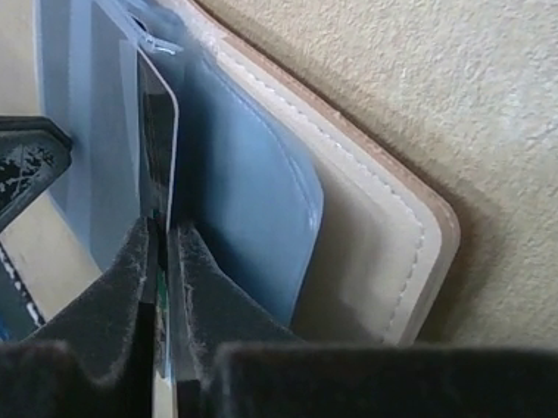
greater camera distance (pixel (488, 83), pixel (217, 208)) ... pixel (217, 208)
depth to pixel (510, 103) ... 9 centimetres
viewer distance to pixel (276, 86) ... 12 centimetres
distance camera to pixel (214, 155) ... 13 centimetres
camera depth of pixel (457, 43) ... 9 centimetres
